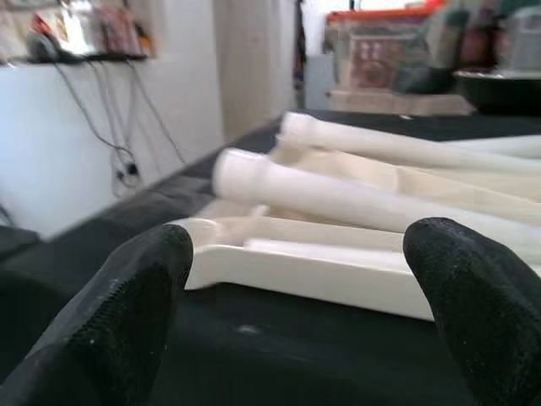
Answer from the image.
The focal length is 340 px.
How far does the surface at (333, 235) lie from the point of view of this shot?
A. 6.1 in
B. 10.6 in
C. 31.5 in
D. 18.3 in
B.
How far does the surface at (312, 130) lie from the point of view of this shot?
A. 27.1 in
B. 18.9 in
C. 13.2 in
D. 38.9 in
B.
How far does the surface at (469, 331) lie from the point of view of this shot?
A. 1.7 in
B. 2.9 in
B.
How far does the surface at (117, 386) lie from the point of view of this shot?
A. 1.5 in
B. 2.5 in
B.
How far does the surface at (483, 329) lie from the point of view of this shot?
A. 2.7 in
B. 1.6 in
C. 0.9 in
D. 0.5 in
A.
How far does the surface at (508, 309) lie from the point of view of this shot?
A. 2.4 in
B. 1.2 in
A.
